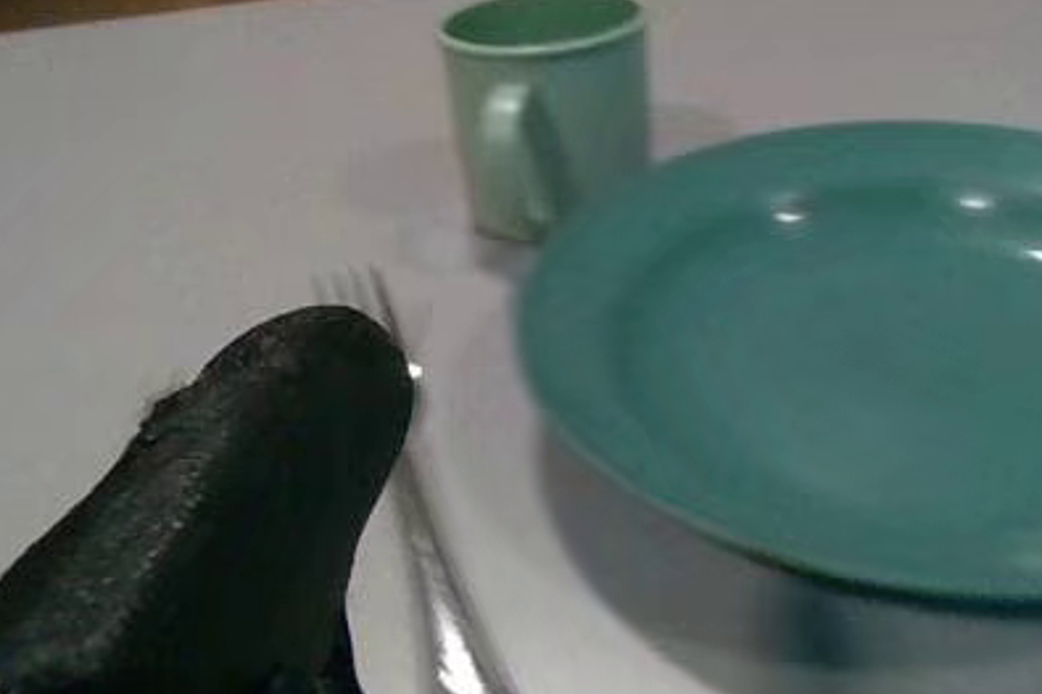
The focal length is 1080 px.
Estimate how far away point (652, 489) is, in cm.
23.9
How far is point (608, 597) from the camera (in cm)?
25.3
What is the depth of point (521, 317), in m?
0.30
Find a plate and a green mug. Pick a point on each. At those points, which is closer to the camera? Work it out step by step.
Plate: pixel (811, 336), depth ≈ 33.0 cm
Green mug: pixel (547, 64), depth ≈ 37.4 cm
Compare the depths: 33.0 < 37.4
Closer: plate
